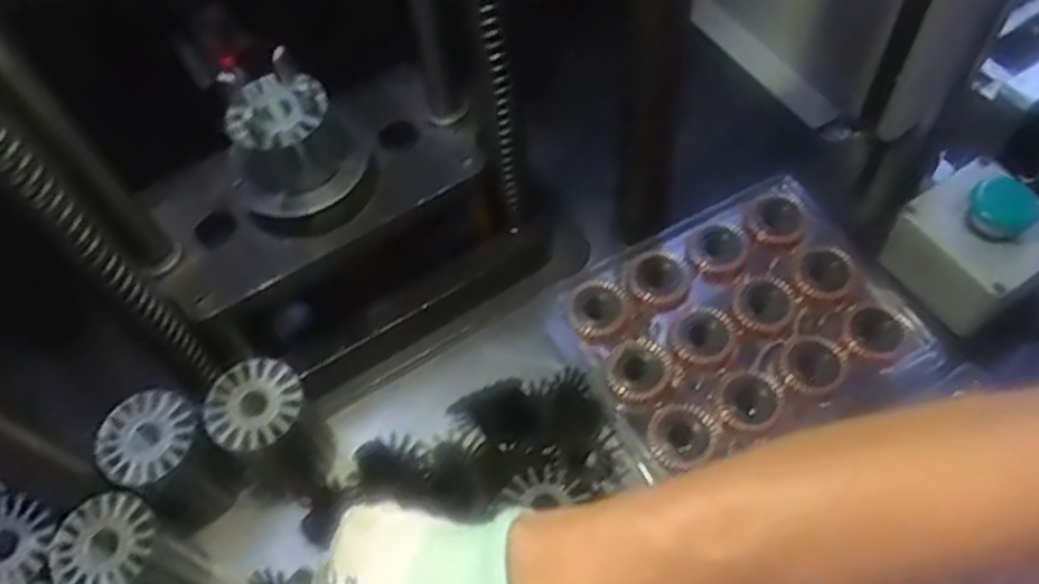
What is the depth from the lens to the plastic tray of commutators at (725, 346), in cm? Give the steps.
Edge pixels: (609, 411), (884, 274)
Real size across the line of sight ≈ 18.9 cm
Size in the image = √((884 − 609)² + (411 − 274)²) = 307 px
Focal length ≈ 860 px
Distance = focal length × real size ÷ size in the image = 860 × 18.9 ÷ 307 = 52.9 cm
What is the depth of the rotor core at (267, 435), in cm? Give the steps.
Edge pixels: (210, 385), (328, 482)
Real size across the line of sight ≈ 8.9 cm
Size in the image = √((328 − 210)² + (482 − 385)²) = 153 px
Distance = focal length × real size ÷ size in the image = 860 × 8.9 ÷ 153 = 50.0 cm
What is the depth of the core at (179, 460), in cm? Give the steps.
Edge pixels: (115, 405), (223, 513)
Real size across the line of sight ≈ 8.8 cm
Size in the image = √((223 − 115)² + (513 − 405)²) = 153 px
Distance = focal length × real size ÷ size in the image = 860 × 8.8 ÷ 153 = 49.5 cm
